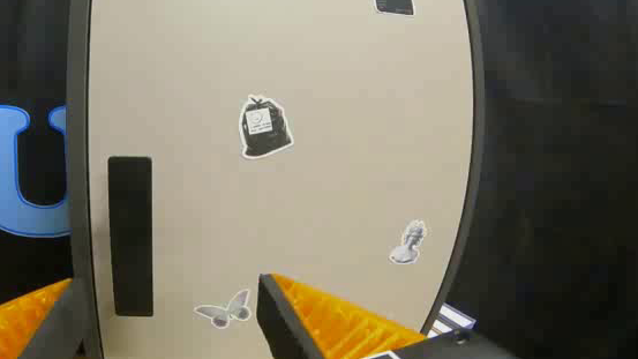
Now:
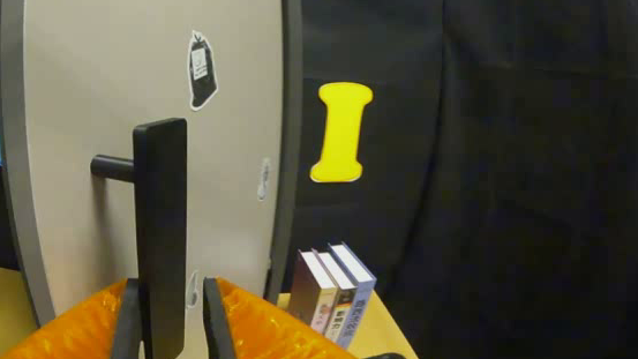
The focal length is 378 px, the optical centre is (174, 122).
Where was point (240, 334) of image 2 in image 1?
on the gripper
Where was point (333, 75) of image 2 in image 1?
hidden
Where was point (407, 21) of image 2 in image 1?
hidden
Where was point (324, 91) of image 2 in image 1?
hidden
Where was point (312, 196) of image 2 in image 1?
hidden
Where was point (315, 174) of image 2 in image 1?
hidden
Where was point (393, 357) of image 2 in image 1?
on the gripper
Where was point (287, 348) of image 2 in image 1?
on the gripper
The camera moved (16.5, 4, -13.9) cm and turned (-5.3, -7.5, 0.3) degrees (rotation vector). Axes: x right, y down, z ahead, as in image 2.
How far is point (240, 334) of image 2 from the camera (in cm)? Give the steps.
In image 1: it moves with the camera, so can't triangulate
Depth ≈ 9.6 cm
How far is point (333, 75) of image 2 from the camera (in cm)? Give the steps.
In image 1: hidden, so can't triangulate
Depth ≈ 91.3 cm
